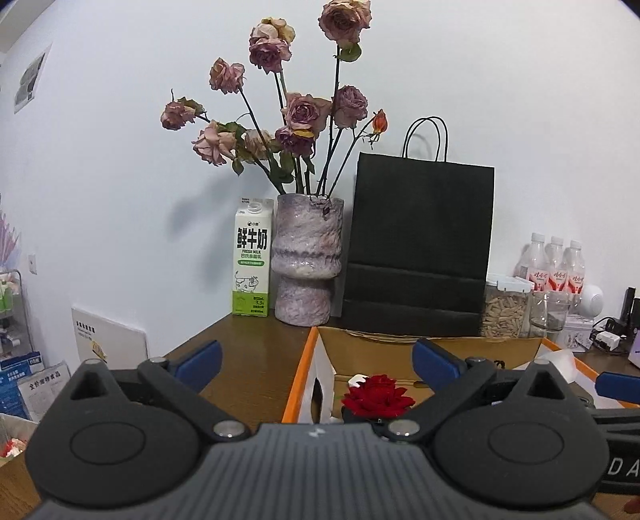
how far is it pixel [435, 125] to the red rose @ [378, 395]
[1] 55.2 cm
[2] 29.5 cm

1

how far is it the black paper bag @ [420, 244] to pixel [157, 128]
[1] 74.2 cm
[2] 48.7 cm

1

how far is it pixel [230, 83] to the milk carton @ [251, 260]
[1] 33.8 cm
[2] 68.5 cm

1

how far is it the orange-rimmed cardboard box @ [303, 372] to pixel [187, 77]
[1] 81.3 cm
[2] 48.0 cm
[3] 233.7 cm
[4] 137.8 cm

1

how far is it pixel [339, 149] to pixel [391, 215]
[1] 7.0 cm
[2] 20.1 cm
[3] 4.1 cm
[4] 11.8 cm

2

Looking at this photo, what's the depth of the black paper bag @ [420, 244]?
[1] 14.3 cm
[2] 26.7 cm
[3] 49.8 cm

3

